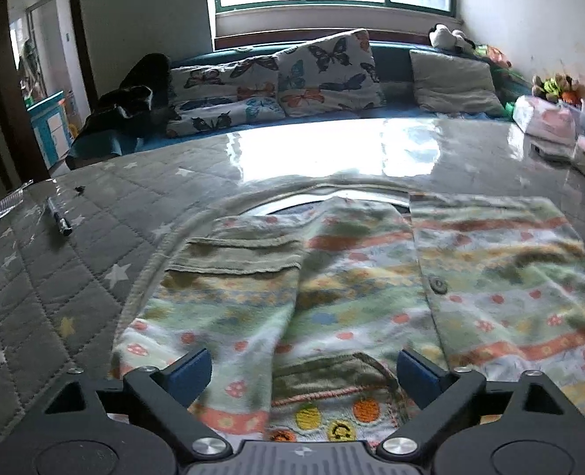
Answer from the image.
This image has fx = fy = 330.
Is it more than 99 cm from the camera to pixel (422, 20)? Yes
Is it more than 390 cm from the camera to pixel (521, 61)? No
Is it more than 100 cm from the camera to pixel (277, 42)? Yes
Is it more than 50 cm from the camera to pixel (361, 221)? No
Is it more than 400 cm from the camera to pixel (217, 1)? No
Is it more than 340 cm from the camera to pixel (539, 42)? No
